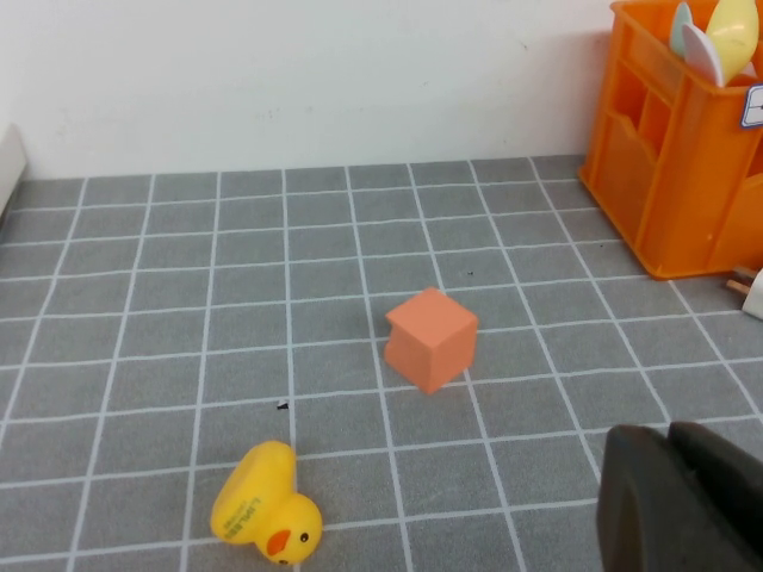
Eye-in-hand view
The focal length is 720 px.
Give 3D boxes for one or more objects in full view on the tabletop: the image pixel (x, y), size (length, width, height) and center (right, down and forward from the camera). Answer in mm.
yellow rubber duck: [259, 504]; [44, 41, 40]; [-48, 101, 316] mm
orange cube: [432, 341]; [38, 38, 37]; [27, 33, 403] mm

